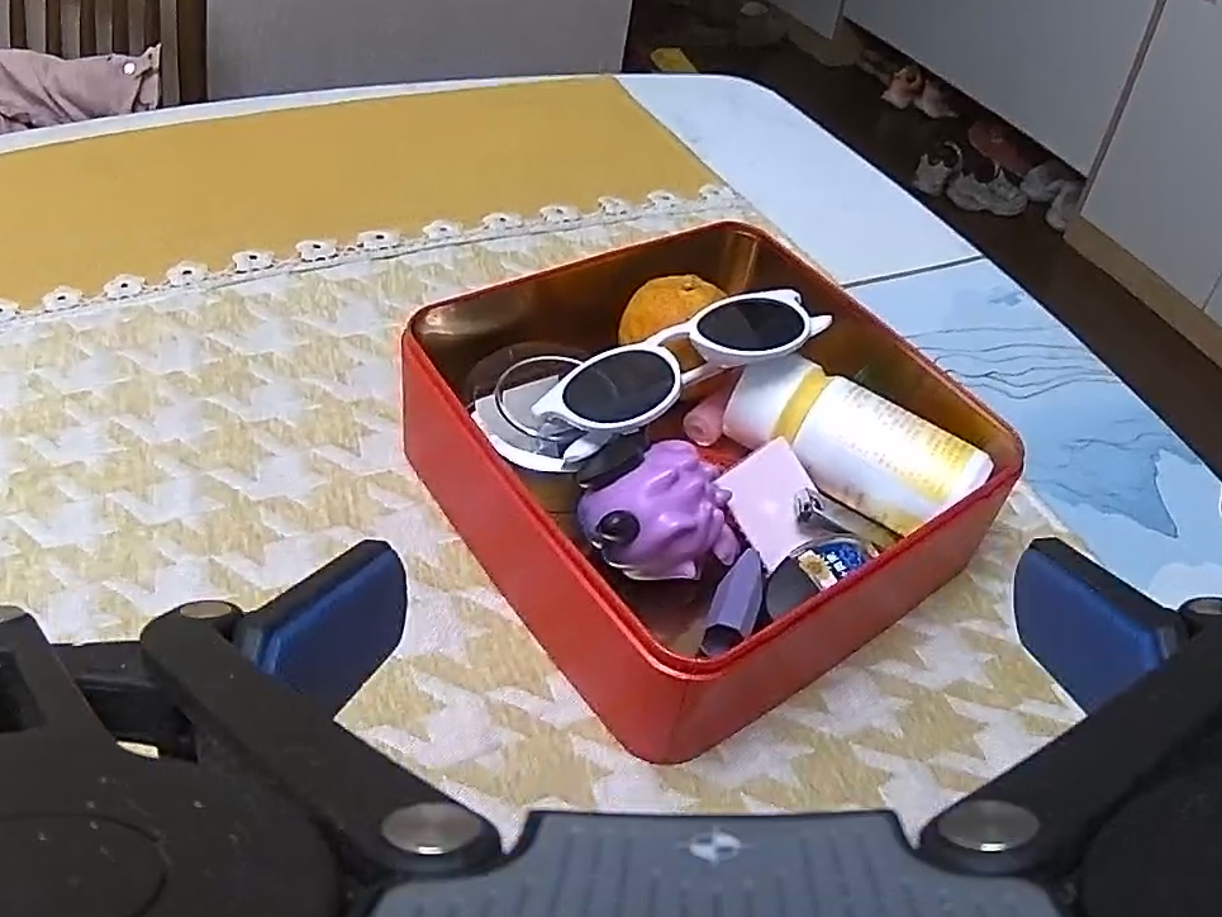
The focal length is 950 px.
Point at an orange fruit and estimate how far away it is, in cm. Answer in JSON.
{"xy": [665, 309], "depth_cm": 39.6}
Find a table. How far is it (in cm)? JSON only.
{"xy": [785, 138], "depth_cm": 68.7}
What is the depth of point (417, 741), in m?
0.279
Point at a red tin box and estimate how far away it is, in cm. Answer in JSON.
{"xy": [519, 493], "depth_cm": 29.5}
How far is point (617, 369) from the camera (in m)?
0.362
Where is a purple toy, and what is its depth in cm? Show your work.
Pixel: (665, 518)
Opposite edges: (628, 470), (701, 579)
Apparent size = √((701 - 628)² + (579 - 470)²) = 131 px
Physical size ≈ 4.6 cm
Depth = focal length · physical size / apparent size = 950 · 4.6 / 131 = 33.4 cm
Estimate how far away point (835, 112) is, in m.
2.596
